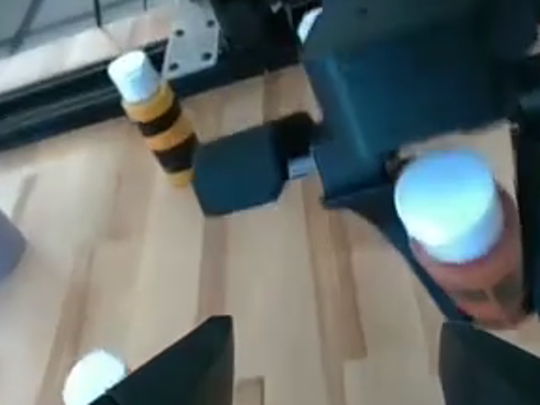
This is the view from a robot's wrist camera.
the spot at pixel (537, 150) camera range (metres): 0.191
the spot at pixel (51, 139) camera range (metres): 0.559
the spot at pixel (441, 319) camera range (metres): 0.311
the spot at pixel (199, 175) camera range (metres): 0.225
the spot at pixel (255, 167) camera range (metres): 0.216
the spot at pixel (29, 0) camera range (metres): 3.204
